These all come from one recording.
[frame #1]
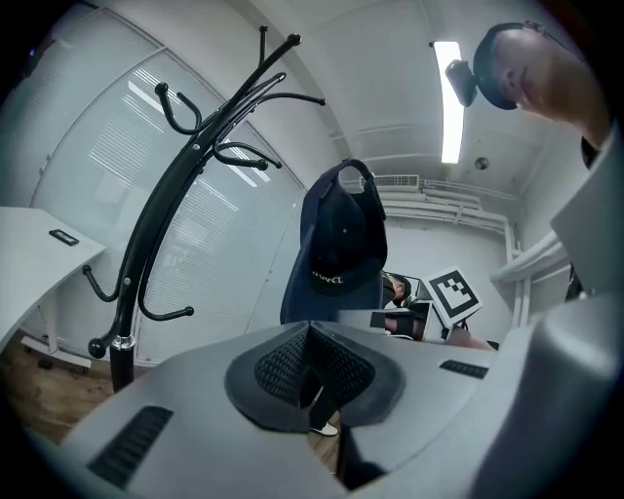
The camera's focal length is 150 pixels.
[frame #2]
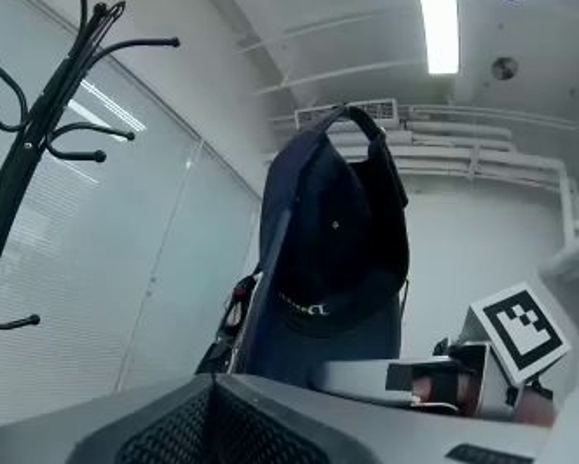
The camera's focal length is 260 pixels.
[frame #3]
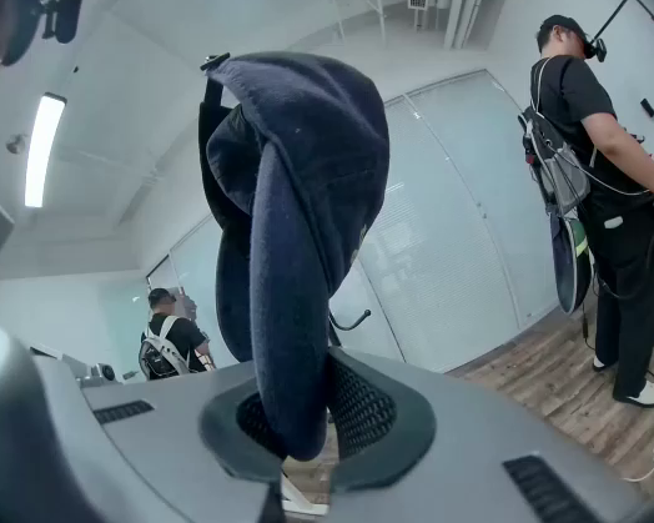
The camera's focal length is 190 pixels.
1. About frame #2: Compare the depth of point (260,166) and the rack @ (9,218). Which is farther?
Probably point (260,166).
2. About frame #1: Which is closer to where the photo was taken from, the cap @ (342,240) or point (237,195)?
I'd say the cap @ (342,240).
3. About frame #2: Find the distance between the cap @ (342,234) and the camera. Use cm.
I'd say 23.5 centimeters.
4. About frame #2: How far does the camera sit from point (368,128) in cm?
Around 24.7 centimeters.
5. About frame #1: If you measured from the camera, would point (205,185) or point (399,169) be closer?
point (205,185)
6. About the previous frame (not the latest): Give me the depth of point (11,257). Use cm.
About 77.3 centimeters from the camera.
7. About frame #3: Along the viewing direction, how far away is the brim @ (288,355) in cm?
Around 7.7 centimeters.
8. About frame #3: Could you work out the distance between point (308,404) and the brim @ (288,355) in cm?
Looks like 3.4 centimeters.
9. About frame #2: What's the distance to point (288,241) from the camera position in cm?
It's roughly 20.8 centimeters from the lens.
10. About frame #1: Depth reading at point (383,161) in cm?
Point (383,161) sits about 193.8 centimeters away.
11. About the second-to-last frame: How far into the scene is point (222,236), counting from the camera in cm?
Looks like 217.1 centimeters.
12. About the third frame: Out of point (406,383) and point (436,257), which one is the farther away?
I think point (436,257).
